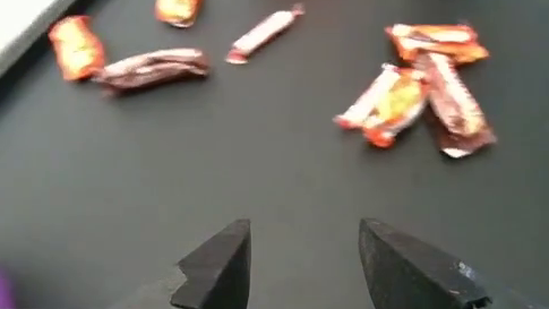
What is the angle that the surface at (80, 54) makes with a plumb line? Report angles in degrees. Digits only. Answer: 73
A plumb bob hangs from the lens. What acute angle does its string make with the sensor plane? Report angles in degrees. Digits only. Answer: 58
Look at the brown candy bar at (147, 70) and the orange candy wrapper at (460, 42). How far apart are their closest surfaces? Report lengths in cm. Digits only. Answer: 16
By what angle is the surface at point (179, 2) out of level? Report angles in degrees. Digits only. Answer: 23
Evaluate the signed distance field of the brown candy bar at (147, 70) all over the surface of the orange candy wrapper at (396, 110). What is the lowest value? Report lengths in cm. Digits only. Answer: 15
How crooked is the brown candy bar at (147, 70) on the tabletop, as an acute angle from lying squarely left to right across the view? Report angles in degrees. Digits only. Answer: 13
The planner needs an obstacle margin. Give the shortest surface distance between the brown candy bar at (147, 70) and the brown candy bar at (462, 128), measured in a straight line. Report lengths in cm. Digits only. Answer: 18
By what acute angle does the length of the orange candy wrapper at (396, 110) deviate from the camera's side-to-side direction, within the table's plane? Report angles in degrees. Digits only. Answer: 51
